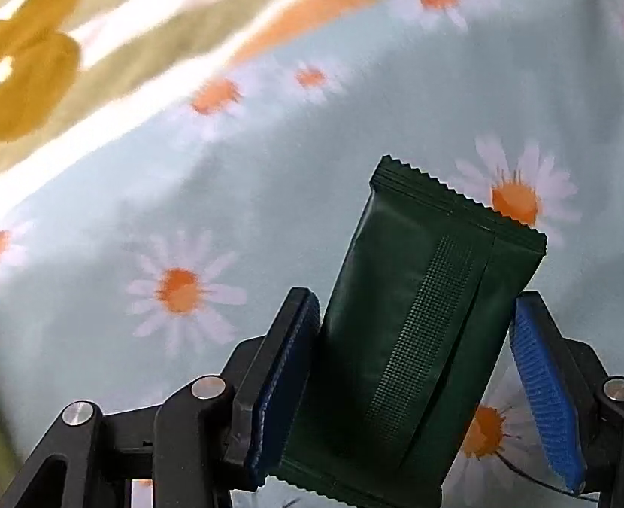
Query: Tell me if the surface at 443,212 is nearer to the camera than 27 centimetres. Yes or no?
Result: Yes
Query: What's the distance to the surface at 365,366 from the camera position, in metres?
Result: Approximately 0.115 metres.
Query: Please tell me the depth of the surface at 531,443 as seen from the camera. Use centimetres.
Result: It's roughly 16.1 centimetres from the lens.
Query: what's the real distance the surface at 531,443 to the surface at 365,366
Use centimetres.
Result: roughly 9.8 centimetres
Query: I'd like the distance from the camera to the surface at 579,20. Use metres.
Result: Approximately 0.210 metres.
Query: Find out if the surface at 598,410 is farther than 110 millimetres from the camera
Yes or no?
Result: No
